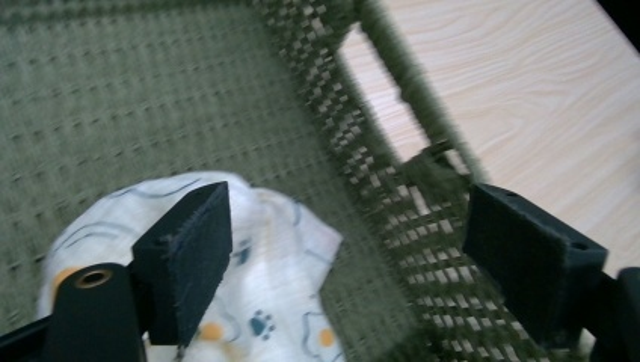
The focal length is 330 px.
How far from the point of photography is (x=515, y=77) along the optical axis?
0.375 m

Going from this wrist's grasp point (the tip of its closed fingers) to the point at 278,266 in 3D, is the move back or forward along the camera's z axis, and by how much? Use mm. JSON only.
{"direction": "forward", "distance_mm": 80}

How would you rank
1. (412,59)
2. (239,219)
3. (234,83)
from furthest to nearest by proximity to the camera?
(234,83), (239,219), (412,59)

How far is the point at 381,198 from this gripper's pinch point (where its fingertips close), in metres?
0.109

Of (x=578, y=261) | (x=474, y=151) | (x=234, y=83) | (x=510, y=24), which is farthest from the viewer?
(x=510, y=24)

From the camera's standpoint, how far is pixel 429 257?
0.641 feet

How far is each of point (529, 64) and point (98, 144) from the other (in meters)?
0.453

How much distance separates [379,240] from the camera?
237 millimetres

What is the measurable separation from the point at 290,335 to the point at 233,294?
0.133ft

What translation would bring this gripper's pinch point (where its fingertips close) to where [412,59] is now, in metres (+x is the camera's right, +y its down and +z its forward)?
(0.034, -0.064, 0.043)

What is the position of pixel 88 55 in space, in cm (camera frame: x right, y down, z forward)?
(-15.9, -8.7, 22.4)

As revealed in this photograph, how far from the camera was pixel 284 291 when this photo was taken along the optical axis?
0.192 meters

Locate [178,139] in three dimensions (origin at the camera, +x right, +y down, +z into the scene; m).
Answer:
(-0.096, -0.028, 0.224)

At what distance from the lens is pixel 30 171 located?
18.9 cm

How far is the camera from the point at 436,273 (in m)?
0.194

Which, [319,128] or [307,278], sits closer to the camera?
[307,278]

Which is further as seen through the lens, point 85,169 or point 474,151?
point 474,151

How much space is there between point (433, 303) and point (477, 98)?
23.1 centimetres

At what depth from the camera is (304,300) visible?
0.196 meters

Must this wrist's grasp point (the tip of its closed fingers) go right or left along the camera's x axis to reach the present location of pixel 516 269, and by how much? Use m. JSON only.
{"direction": "right", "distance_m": 0.037}

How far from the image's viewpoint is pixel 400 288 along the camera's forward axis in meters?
0.232

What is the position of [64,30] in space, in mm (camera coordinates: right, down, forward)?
(-176, -103, 224)

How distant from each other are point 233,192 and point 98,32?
0.538 ft

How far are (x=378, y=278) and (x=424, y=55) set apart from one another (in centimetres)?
23.7

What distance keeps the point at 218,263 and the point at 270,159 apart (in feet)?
0.518

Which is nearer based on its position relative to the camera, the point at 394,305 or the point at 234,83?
the point at 394,305

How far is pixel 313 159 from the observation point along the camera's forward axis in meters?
0.249
